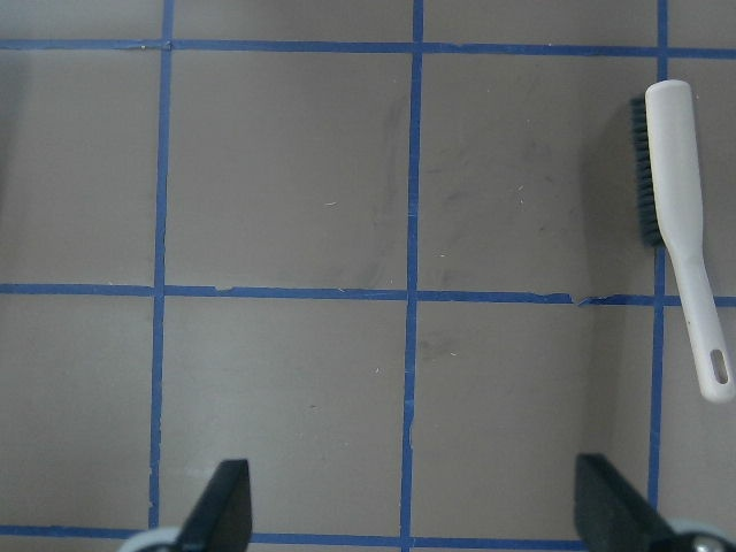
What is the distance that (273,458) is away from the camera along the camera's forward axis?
0.518 meters

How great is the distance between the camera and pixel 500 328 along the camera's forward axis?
0.514 meters

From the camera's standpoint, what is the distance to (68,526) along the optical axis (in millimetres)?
520

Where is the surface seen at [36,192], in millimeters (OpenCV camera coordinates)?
(-325, -83, 519)

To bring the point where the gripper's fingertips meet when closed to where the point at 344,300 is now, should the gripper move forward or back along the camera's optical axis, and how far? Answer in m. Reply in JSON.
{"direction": "forward", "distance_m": 0.356}

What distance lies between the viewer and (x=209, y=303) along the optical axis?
1.698ft

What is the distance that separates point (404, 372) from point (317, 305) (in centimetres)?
10.5

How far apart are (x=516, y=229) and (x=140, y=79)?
1.285ft

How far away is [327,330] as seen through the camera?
0.516 meters

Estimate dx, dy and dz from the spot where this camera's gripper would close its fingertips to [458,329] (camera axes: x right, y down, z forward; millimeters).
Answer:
(73, -8, 355)

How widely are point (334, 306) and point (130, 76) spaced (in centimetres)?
29.8

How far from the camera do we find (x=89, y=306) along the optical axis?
519 millimetres

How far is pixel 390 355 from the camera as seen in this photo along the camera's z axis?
0.516 meters

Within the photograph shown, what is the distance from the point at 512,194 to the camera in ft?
1.685

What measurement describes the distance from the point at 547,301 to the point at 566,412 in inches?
4.25

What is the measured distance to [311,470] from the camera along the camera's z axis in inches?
20.36

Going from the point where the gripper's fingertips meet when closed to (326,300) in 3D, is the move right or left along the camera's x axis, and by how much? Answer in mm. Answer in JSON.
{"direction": "left", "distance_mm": 54}

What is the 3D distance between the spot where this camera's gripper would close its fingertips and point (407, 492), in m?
0.387

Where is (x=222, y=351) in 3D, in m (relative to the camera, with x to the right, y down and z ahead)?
(-0.143, 0.071, 0.518)

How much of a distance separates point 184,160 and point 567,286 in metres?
0.389

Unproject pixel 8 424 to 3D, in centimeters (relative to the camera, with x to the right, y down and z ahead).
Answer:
(-35.3, 14.4, 52.0)

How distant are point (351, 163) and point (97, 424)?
0.355m
